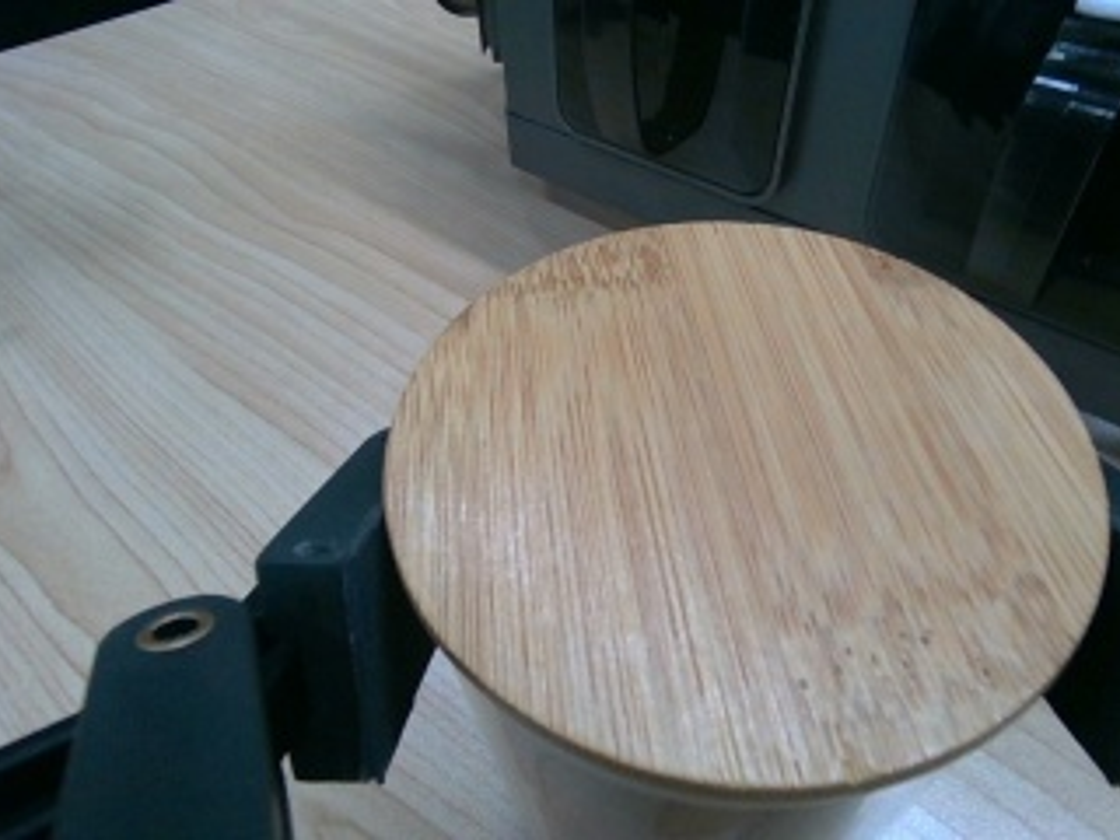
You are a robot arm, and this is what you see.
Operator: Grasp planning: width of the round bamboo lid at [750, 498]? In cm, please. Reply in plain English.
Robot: To grasp the round bamboo lid at [750, 498], the gripper must open about 5.4 cm.
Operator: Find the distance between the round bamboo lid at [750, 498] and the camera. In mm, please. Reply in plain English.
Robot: The round bamboo lid at [750, 498] has a depth from the camera of 58 mm.
